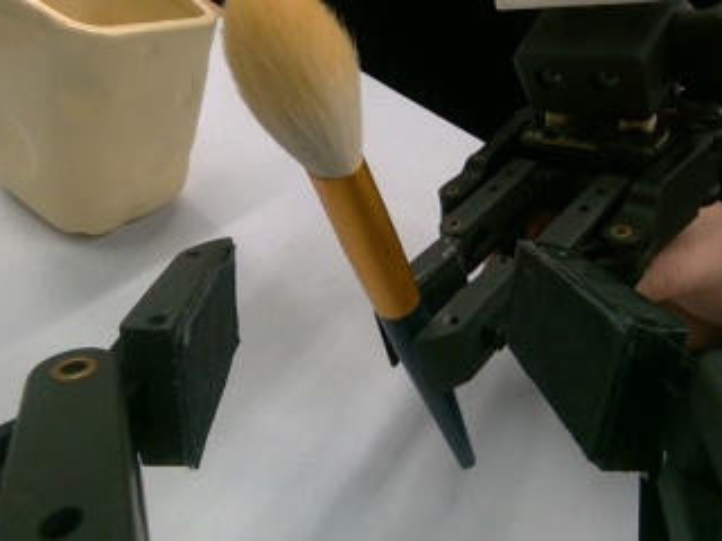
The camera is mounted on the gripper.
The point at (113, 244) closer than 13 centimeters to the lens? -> No.
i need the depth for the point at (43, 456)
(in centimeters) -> 5.2 centimeters.
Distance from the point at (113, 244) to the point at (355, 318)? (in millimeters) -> 136 millimeters.
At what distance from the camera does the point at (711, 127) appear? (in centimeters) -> 16.4 centimeters.
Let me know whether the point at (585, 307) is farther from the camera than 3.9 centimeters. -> Yes.
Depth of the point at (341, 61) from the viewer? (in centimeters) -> 7.9 centimeters.
